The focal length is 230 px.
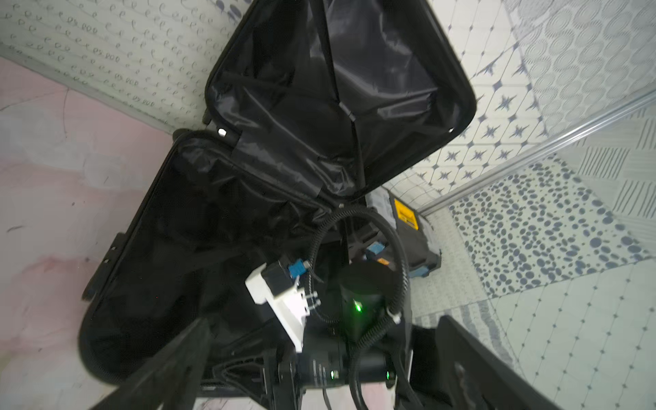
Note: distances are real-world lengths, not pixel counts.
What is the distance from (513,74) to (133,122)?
813 mm

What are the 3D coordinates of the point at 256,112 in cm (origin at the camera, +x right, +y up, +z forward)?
(-13.4, 16.2, 45.4)

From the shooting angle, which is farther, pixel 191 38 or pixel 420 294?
pixel 420 294

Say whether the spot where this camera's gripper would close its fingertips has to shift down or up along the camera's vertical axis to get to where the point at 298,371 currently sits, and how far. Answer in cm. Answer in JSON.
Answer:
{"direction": "down", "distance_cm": 11.6}

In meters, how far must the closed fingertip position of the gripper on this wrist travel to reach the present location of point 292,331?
0.170

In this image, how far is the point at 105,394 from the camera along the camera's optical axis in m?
0.288

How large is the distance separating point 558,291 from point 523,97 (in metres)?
0.453

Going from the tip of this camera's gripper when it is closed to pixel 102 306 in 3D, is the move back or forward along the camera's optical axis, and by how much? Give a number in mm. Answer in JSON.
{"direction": "forward", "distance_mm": 182}

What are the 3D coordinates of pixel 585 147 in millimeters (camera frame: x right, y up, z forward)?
(691, 130, 606)

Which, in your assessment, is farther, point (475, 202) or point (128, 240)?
point (475, 202)

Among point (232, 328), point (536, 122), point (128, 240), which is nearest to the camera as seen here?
point (128, 240)

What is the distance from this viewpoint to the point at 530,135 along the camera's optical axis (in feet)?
2.091

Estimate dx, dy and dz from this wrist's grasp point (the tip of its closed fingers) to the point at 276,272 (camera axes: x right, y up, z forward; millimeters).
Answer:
(-51, -22, 151)

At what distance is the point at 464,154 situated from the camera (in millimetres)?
686

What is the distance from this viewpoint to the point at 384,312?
209mm

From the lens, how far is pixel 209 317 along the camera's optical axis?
0.357m

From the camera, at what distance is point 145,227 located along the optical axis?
1.124 feet

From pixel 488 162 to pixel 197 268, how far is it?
817 millimetres

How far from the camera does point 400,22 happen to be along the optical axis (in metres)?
0.351

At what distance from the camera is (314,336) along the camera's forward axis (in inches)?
9.88

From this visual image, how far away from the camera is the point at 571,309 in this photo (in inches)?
21.22

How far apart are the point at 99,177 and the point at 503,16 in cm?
75.8

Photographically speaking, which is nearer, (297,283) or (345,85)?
(297,283)

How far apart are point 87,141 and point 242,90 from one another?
0.917ft

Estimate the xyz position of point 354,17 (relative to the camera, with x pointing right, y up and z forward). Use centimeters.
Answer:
(4.7, 26.0, 35.1)

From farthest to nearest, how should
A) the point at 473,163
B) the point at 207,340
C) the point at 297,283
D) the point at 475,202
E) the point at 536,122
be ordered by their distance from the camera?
the point at 475,202 → the point at 473,163 → the point at 536,122 → the point at 297,283 → the point at 207,340

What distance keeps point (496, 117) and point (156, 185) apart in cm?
76.0
